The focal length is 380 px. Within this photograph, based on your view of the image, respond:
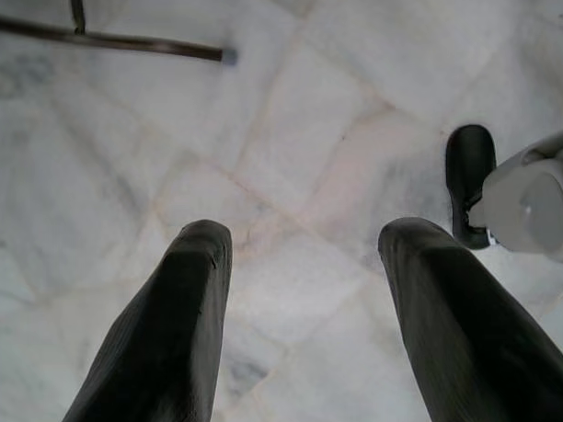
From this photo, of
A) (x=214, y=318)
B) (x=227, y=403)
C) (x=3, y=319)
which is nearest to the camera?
(x=214, y=318)

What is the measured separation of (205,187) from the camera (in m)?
0.658

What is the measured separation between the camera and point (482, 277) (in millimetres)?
66

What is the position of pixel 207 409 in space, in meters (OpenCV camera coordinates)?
(-0.014, 0.038, 0.071)

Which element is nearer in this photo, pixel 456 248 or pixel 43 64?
pixel 456 248

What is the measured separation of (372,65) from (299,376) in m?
0.549

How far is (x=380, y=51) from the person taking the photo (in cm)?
59.5

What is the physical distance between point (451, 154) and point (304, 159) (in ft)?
0.755

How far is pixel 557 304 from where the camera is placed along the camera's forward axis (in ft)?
1.979

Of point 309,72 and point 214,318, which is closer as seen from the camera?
point 214,318

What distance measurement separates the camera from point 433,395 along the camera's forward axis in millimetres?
71

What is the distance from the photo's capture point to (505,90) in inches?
22.79

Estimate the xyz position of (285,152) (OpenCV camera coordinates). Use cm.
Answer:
(0.8, -9.8, 63.1)

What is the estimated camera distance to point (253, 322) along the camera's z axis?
0.674m

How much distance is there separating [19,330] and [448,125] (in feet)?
3.108

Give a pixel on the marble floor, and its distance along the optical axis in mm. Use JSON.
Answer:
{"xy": [288, 119], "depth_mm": 624}

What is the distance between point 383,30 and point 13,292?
0.893 metres

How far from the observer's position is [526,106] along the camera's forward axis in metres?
0.578
